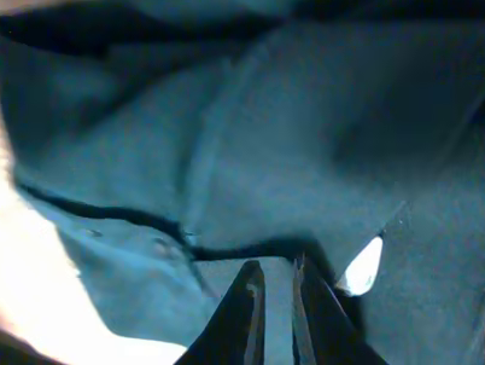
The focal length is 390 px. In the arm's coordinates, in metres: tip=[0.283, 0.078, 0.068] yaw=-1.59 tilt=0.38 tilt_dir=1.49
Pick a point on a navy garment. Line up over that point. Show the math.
Navy garment: at (282, 110)
Spot straight below the gripper: (349, 157)
Error right in the picture ≈ -0.016 m
Error up in the picture ≈ 0.030 m
Picture right, in the arm's axes = (cos(yaw), sin(yaw)) = (cos(-1.59), sin(-1.59)) = (-0.019, -1.000)
Picture up, in the arm's axes = (-sin(yaw), cos(yaw)) = (1.000, -0.019)
Move = error right × picture right + error up × picture up = -0.016 × (-0.019, -1.000) + 0.030 × (1.000, -0.019) = (0.030, 0.015) m
Goal = tip + move = (0.283, 0.078) + (0.030, 0.015) = (0.313, 0.093) m
Distance to move = √(0.030² + 0.015²) = 0.034 m
Lined up before the move (within 0.02 m)? 0.034 ≥ 0.02, so no
